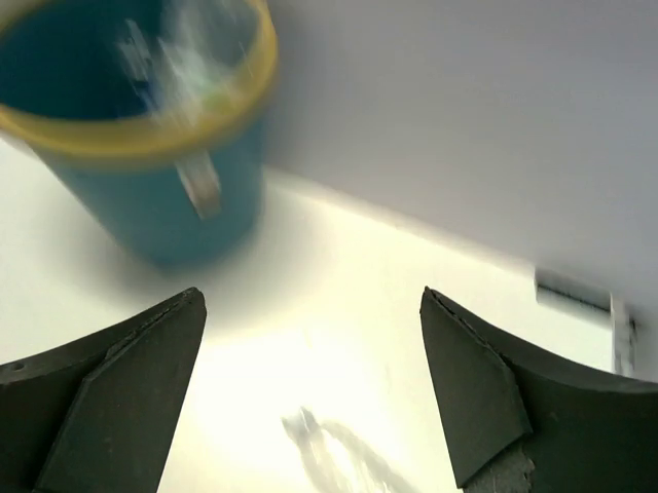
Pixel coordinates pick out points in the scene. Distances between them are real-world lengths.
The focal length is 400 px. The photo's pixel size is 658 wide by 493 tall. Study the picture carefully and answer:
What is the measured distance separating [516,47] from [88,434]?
1.335ft

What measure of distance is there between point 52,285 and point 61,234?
7.8 cm

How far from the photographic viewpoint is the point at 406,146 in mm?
482

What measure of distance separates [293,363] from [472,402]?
1.382ft

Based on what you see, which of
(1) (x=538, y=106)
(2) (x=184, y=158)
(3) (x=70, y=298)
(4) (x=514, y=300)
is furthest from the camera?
(4) (x=514, y=300)

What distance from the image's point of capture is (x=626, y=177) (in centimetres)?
40.9

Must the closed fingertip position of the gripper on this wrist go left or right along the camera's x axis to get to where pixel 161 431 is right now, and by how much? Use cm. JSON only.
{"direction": "left", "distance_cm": 4.1}

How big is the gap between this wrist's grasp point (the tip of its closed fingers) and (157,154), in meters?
0.212

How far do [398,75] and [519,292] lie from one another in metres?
0.350

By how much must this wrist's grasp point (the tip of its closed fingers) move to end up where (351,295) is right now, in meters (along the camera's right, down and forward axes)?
(0.036, 0.041, 0.398)

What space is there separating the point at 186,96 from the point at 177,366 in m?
0.281

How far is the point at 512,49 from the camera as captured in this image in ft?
1.159

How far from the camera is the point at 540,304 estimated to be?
1.855 feet

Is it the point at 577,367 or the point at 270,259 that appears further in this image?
the point at 270,259

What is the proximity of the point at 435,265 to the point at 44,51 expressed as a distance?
20.29 inches

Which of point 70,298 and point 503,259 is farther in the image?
point 503,259

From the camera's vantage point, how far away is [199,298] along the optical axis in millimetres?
144

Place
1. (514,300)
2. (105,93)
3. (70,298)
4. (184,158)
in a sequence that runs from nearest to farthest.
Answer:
1. (184,158)
2. (105,93)
3. (70,298)
4. (514,300)

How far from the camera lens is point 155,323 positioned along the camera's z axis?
0.107m

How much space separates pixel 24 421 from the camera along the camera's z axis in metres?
0.062

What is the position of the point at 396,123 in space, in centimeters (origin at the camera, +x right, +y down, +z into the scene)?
(7.7, -14.8, 46.2)

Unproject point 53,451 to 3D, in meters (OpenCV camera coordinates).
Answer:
(-0.047, 0.034, 0.069)

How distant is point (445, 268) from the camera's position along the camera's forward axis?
580mm

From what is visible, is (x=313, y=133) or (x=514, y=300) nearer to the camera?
(x=313, y=133)

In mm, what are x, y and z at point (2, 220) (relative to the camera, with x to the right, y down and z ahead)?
(-459, -46, 559)

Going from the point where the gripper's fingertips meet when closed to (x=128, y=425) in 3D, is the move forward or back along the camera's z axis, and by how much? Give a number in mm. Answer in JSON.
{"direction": "back", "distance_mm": 56}

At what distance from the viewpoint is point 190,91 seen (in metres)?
0.335
